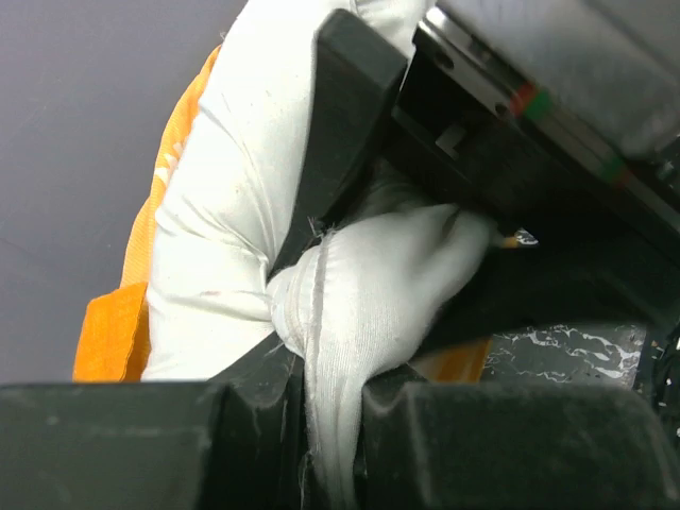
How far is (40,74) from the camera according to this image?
1.689 ft

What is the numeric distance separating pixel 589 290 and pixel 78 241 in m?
0.68

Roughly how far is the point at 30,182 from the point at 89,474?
64.8 centimetres

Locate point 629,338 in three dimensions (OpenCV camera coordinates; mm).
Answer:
(340, 92, 470)

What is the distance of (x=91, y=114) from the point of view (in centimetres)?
57.8

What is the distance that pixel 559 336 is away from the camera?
49.3cm

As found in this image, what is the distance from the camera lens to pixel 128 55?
59.4 cm

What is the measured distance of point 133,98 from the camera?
24.40 inches

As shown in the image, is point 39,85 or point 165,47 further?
point 165,47

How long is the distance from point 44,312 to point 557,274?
695 millimetres

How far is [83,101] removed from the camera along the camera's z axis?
0.56 metres

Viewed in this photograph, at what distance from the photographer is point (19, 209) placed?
54.1 cm

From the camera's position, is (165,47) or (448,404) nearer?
(448,404)

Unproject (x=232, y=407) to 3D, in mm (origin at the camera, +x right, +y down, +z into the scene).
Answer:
(-9, 14, 39)

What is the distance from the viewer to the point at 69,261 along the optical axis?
2.019 ft

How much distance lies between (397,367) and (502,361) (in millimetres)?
468

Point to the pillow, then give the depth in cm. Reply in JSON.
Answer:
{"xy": [351, 298], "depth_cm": 9.8}

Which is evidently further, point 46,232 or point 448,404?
point 46,232
